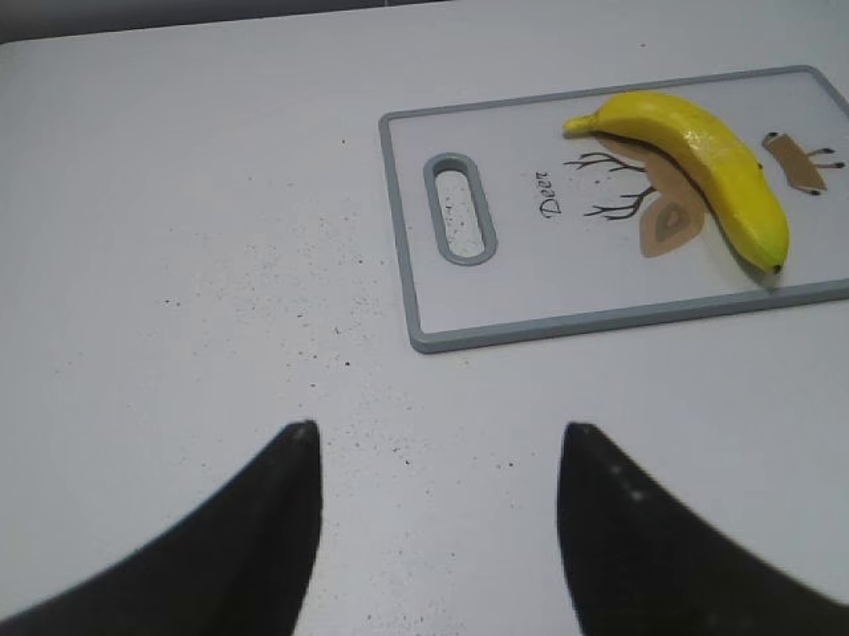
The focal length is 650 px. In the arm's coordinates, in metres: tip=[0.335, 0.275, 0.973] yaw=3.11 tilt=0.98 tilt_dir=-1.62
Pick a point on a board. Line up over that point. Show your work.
Board: pixel (405, 266)
Where the gripper would land: below the image
Error right in the image ≈ -0.014 m
Error up in the image ≈ 0.226 m
Image right, in the arm's axes = (cos(yaw), sin(yaw)) = (cos(3.11), sin(3.11)) = (-1.000, 0.032)
Image up, in the arm's axes = (-sin(yaw), cos(yaw)) = (-0.032, -1.000)
Move = error right × image right + error up × image up = -0.014 × (-1.000, 0.032) + 0.226 × (-0.032, -1.000) = (0.007, -0.226) m
Goal = tip + move = (0.335, 0.275) + (0.007, -0.226) = (0.342, 0.049) m
Length of the move = √(0.007² + (-0.226)²) = 0.226 m
Already lined up (within 0.02 m)? 0.226 ≥ 0.02, so no
